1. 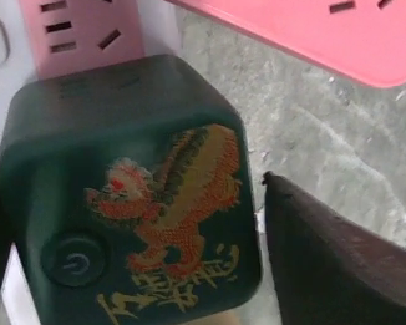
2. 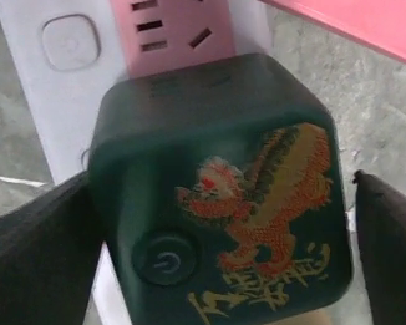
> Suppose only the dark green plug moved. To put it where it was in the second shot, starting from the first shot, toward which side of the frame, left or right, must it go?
right
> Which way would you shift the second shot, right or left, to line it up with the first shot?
left
